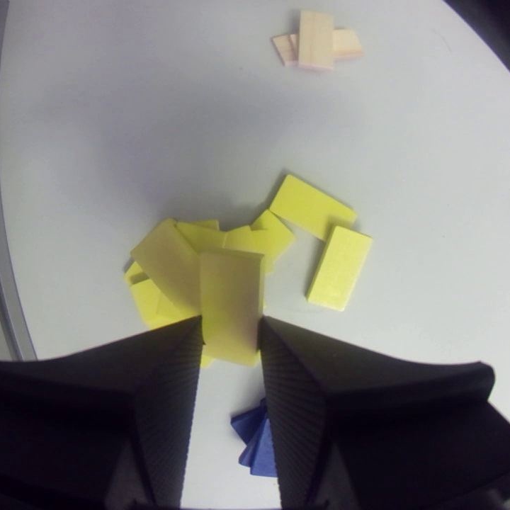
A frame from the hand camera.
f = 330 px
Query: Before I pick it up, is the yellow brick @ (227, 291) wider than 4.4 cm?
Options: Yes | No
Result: No
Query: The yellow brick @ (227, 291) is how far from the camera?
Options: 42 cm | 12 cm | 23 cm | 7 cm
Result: 12 cm
